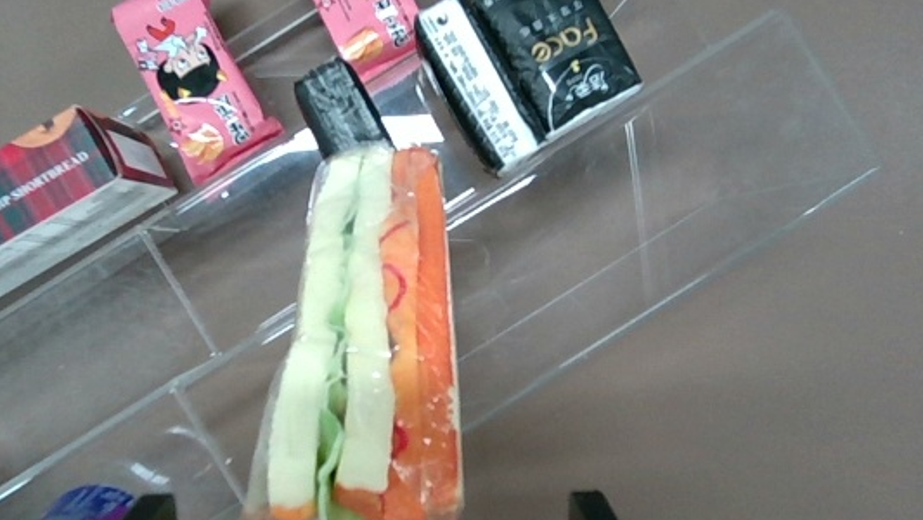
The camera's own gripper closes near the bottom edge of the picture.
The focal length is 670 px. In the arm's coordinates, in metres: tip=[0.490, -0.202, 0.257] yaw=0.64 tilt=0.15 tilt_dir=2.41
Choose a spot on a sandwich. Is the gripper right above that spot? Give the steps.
Sandwich: pixel (371, 356)
Where the gripper would land: (384, 483)
Error right in the picture ~ -0.004 m
Error up in the picture ~ 0.029 m
Picture right, in the arm's axes = (cos(yaw), sin(yaw)) = (cos(0.64), sin(0.64)) = (0.802, 0.597)
Picture up, in the arm's axes = (-sin(yaw), cos(yaw)) = (-0.597, 0.802)
Move = error right * picture right + error up * picture up = -0.004 * (0.802, 0.597) + 0.029 * (-0.597, 0.802) = (-0.021, 0.021) m
Goal = tip + move = (0.490, -0.202) + (-0.021, 0.021) = (0.469, -0.181) m
Distance to move = sqrt((-0.021)**2 + 0.021**2) = 0.030 m
Lined up (within 0.02 m)? 0.030 >= 0.02, so no
